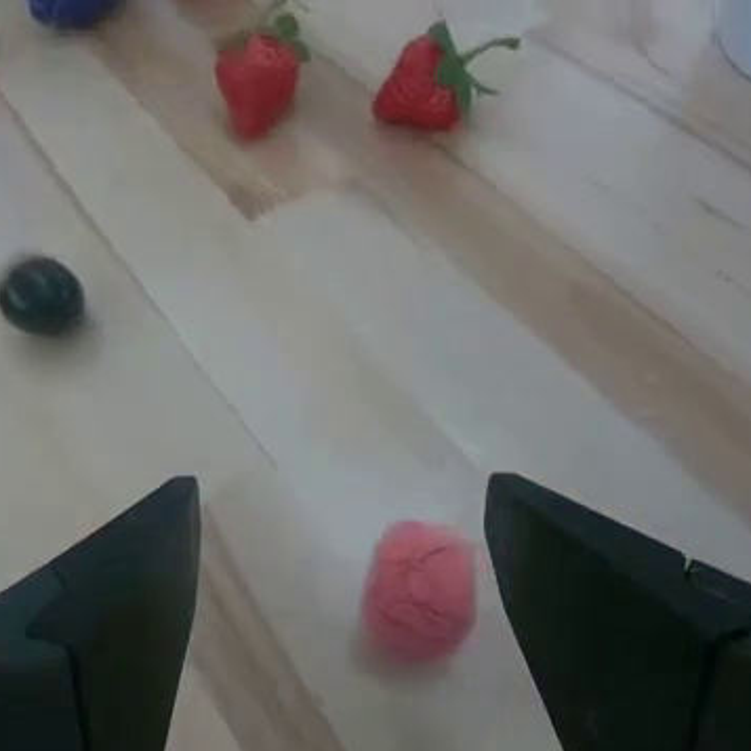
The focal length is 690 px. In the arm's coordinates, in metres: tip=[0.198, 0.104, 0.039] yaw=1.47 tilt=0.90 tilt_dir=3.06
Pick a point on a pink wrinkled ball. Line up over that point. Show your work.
Pink wrinkled ball: pixel (419, 579)
Where the gripper would land: (329, 601)
Offset right in the image ≈ 0.018 m
Offset up in the image ≈ -0.001 m
Image right, in the arm's axes = (cos(yaw), sin(yaw)) = (cos(1.47), sin(1.47)) = (0.101, 0.995)
Image up, in the arm's axes = (-sin(yaw), cos(yaw)) = (-0.995, 0.101)
Move = offset right × image right + offset up × image up = 0.018 × (0.101, 0.995) + (-0.001) × (-0.995, 0.101) = (0.003, 0.018) m
Target = tip + move = (0.198, 0.104) + (0.003, 0.018) = (0.201, 0.122) m
Distance to move = √(0.003² + 0.018²) = 0.018 m
Lined up before moving (within 0.02 m)? 0.018 < 0.02, so yes
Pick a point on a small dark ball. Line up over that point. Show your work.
Small dark ball: pixel (41, 301)
Where the gripper would land: (329, 601)
Offset right in the image ≈ -0.082 m
Offset up in the image ≈ 0.083 m
Image right, in the arm's axes = (cos(yaw), sin(yaw)) = (cos(1.47), sin(1.47)) = (0.101, 0.995)
Image up, in the arm's axes = (-sin(yaw), cos(yaw)) = (-0.995, 0.101)
Move = offset right × image right + offset up × image up = -0.082 × (0.101, 0.995) + 0.083 × (-0.995, 0.101) = (-0.091, -0.073) m
Target = tip + move = (0.198, 0.104) + (-0.091, -0.073) = (0.107, 0.031) m
Distance to move = √((-0.091)² + (-0.073)²) = 0.117 m
Lined up before moving (within 0.02 m)? 0.117 ≥ 0.02, so no
